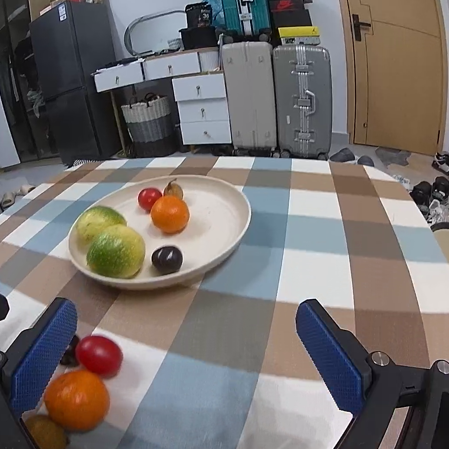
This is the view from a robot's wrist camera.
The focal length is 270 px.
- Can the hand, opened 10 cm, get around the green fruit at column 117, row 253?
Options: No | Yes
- Yes
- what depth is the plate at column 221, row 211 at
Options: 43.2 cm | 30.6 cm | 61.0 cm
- 30.6 cm
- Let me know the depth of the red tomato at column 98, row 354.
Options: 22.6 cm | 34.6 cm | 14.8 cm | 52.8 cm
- 14.8 cm
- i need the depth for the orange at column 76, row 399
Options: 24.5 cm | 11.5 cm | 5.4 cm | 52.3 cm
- 11.5 cm
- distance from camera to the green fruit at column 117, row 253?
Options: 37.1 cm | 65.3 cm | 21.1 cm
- 21.1 cm
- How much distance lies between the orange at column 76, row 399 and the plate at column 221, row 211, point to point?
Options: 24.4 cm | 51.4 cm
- 24.4 cm
